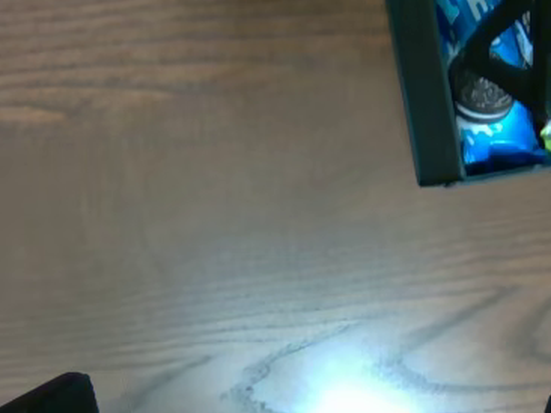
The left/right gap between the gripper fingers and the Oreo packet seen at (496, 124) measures 3.8 inches right.
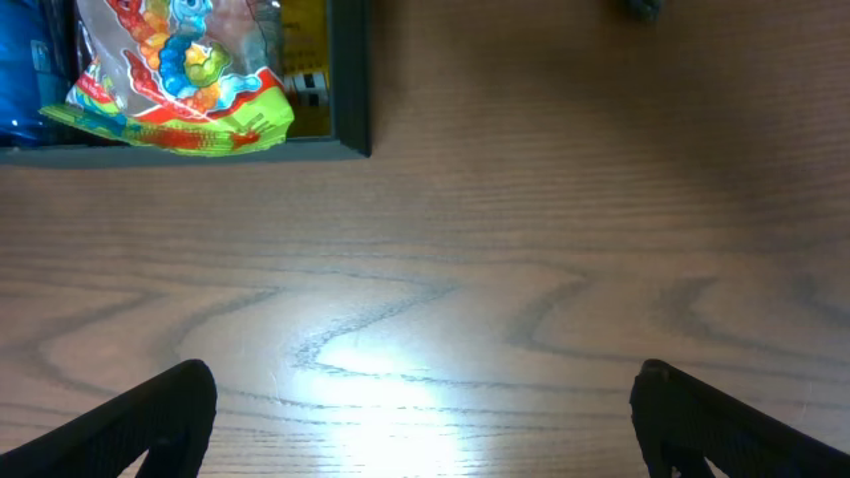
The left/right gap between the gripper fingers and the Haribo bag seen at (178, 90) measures 4.0 inches left.
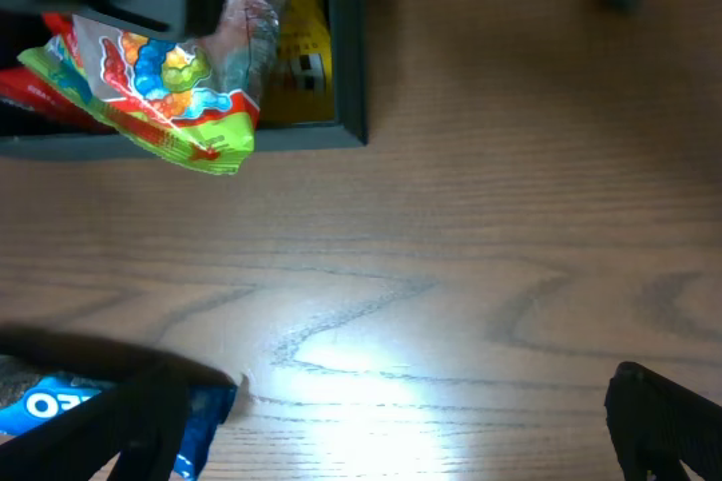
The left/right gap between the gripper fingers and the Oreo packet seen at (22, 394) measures 8.7 inches left.
